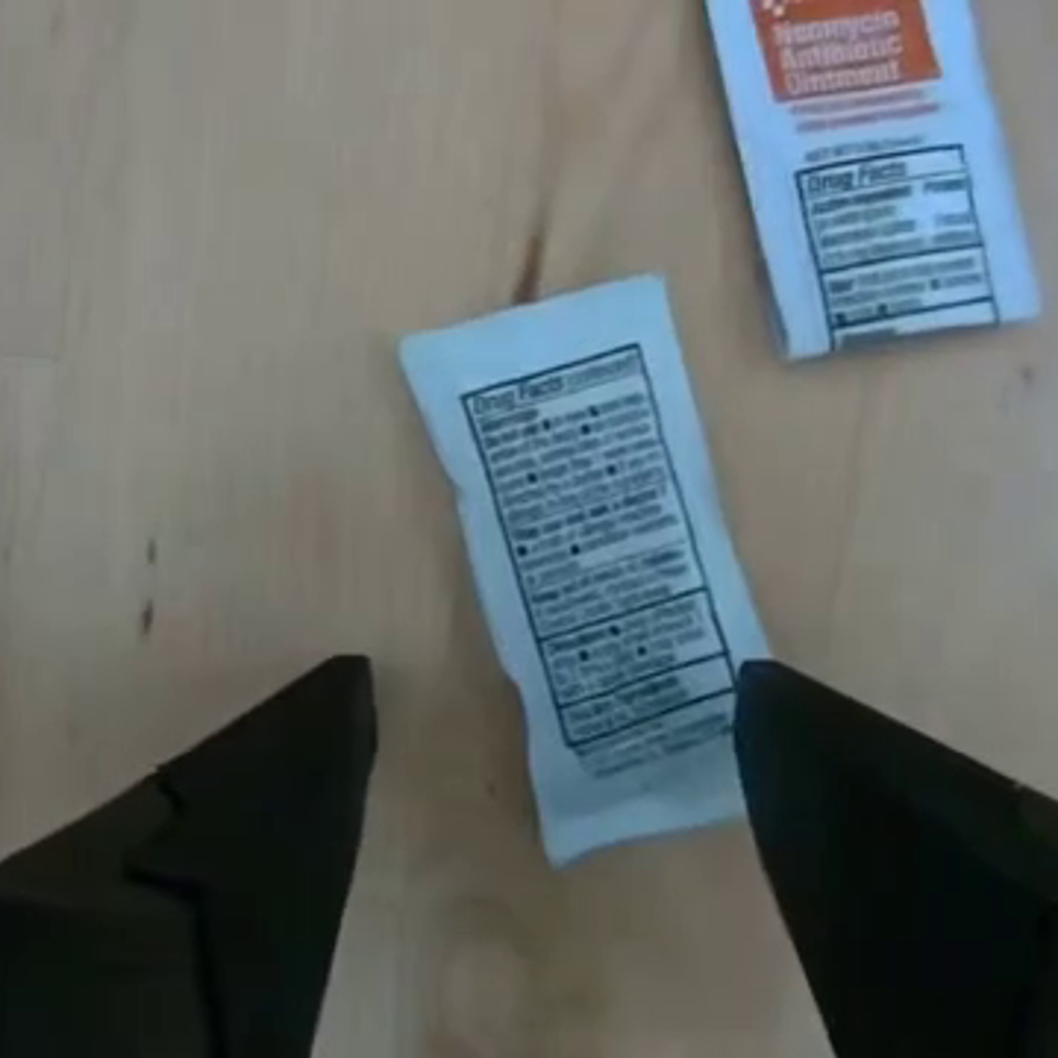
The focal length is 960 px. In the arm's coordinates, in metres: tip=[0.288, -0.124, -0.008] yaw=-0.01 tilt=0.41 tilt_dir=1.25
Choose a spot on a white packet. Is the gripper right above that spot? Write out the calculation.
White packet: pixel (601, 559)
Going straight down, the gripper lands at: (521, 703)
Error right in the image ~ 0.010 m
Error up in the image ~ 0.017 m
Image right, in the arm's axes = (cos(yaw), sin(yaw)) = (cos(-0.01), sin(-0.01)) = (1.000, -0.010)
Image up, in the arm's axes = (-sin(yaw), cos(yaw)) = (0.010, 1.000)
Move = error right * image right + error up * image up = 0.010 * (1.000, -0.010) + 0.017 * (0.010, 1.000) = (0.010, 0.017) m
Target = tip + move = (0.288, -0.124) + (0.010, 0.017) = (0.298, -0.107) m
Length of the move = sqrt(0.010**2 + 0.017**2) = 0.01972 m
Lined up (within 0.02 m)? 0.01972 < 0.02, so yes
